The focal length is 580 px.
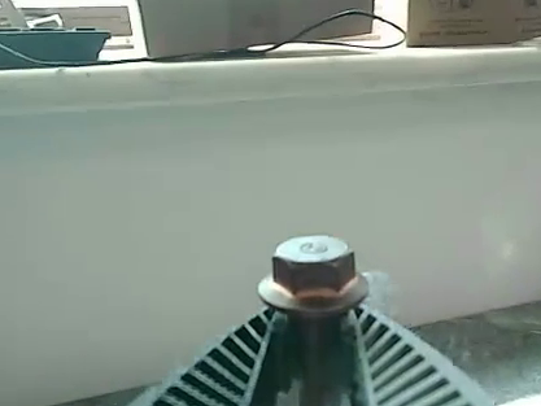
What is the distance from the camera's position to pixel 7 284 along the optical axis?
1.531 ft

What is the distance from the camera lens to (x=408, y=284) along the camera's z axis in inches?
21.72

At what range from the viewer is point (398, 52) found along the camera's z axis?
465mm

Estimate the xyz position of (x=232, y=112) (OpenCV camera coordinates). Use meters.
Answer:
(-0.029, -0.071, 0.464)

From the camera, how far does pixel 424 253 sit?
546 mm

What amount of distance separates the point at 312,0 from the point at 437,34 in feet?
0.418

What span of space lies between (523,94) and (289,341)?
1.556ft

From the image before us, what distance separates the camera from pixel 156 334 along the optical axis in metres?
0.507

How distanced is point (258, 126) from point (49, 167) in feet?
0.515

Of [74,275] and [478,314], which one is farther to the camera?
[478,314]

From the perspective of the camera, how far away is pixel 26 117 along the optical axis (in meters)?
0.431

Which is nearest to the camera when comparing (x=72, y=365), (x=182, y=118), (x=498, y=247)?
(x=182, y=118)

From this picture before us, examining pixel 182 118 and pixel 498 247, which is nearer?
pixel 182 118

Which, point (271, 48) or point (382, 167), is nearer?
point (271, 48)

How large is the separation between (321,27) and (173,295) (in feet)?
0.820

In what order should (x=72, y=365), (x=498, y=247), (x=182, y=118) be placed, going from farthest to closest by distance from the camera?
(x=498, y=247) > (x=72, y=365) > (x=182, y=118)

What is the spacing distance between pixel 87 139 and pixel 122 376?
0.204m

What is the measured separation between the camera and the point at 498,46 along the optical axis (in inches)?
19.81

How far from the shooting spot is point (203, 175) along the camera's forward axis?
1.560 feet

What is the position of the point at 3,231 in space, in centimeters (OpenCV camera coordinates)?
(-19.6, 2.1, 45.4)

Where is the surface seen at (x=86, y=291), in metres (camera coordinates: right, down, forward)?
(-0.146, 0.071, 0.482)

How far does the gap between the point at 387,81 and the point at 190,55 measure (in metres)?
0.153

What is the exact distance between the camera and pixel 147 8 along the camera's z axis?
444 millimetres
